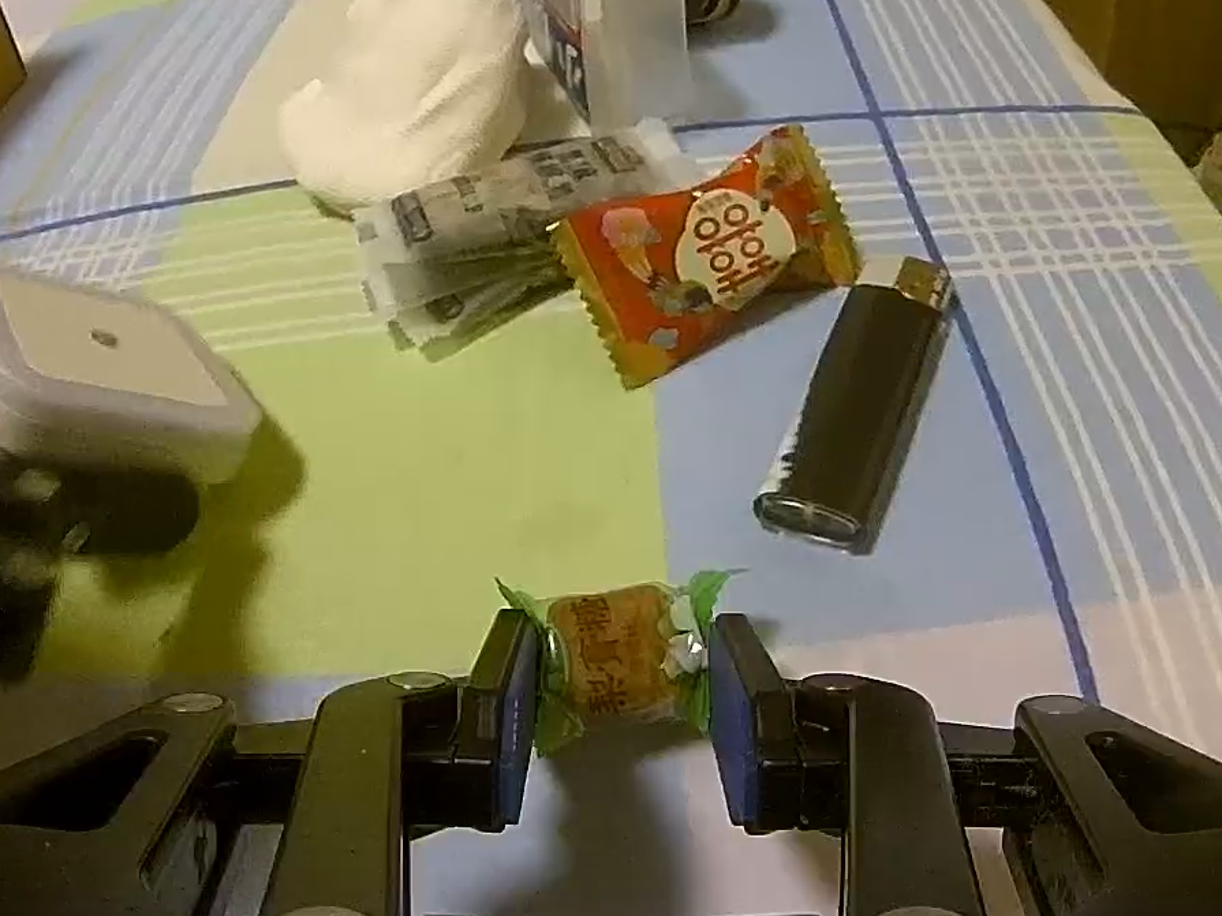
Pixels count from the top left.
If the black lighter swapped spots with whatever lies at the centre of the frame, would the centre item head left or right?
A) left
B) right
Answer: B
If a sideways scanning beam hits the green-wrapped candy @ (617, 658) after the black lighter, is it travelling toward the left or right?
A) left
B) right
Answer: A
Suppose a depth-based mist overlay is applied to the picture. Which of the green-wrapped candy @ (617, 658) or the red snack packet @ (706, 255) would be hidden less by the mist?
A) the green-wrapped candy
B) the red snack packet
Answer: A
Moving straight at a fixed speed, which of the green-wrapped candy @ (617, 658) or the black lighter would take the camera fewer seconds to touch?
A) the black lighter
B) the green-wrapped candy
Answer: B
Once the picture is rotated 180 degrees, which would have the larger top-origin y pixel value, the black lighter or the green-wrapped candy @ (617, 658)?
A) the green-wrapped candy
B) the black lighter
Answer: B
